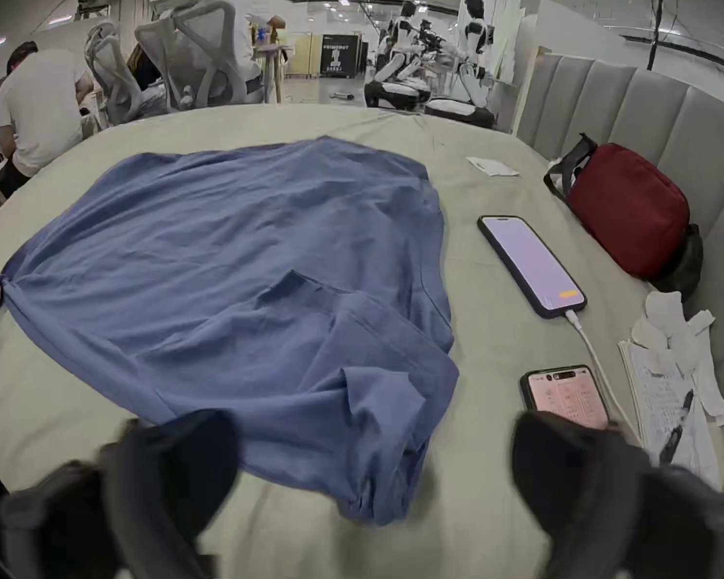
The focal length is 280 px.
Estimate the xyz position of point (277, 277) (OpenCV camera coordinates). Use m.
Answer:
(-0.071, -0.010, 0.228)

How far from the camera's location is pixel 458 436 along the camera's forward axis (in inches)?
6.06

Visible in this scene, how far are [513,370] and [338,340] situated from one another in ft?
0.447

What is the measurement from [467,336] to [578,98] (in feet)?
2.427

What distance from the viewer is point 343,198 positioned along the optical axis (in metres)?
0.315

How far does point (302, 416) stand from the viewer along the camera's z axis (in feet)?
0.482

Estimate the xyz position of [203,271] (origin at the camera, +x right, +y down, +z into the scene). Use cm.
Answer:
(-14.7, -1.6, 23.0)

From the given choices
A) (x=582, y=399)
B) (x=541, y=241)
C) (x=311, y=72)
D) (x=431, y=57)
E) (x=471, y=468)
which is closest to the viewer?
(x=471, y=468)

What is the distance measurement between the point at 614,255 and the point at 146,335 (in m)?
0.587

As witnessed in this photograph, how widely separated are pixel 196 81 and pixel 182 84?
0.083 metres

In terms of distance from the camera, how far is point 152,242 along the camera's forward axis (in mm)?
252

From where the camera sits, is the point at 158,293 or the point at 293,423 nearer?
the point at 293,423

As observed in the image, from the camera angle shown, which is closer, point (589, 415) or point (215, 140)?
point (589, 415)

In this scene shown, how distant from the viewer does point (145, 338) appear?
0.174 metres

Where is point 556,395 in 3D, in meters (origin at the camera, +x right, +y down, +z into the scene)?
(0.145, 0.082, 0.164)

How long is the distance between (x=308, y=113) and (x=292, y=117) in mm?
67

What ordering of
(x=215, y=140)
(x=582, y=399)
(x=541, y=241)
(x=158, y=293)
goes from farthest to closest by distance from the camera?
(x=215, y=140), (x=541, y=241), (x=158, y=293), (x=582, y=399)

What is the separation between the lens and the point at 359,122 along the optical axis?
63.7cm

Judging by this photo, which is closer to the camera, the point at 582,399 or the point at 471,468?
the point at 471,468

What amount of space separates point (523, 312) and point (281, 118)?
74.3 cm

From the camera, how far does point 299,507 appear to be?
12.0cm

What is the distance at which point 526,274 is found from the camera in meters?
0.255

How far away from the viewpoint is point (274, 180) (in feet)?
1.133
